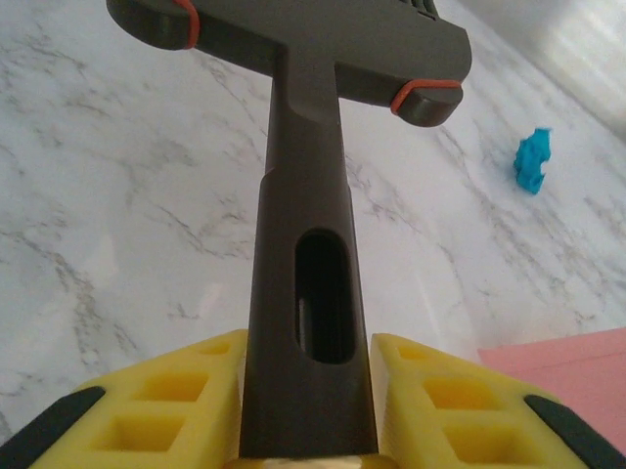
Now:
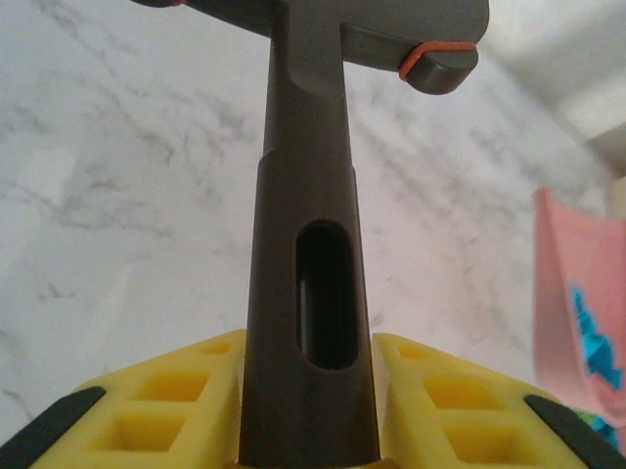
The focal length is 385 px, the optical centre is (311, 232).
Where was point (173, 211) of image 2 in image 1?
hidden
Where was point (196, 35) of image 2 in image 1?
hidden
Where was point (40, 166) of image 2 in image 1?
[184, 194]
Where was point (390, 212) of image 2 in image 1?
[499, 274]
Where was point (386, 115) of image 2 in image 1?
[495, 176]
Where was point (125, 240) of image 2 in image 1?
[247, 271]
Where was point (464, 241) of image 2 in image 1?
[579, 316]
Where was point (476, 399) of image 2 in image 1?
on the gripper
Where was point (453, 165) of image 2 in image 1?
[565, 232]
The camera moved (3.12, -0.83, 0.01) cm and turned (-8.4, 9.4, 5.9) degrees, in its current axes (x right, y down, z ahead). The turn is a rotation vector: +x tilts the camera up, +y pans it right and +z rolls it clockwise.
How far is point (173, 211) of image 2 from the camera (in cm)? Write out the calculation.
In image 1: hidden, so can't triangulate
Depth ≈ 22.6 cm
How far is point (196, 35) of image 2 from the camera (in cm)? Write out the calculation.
In image 1: hidden, so can't triangulate
Depth ≈ 27.5 cm
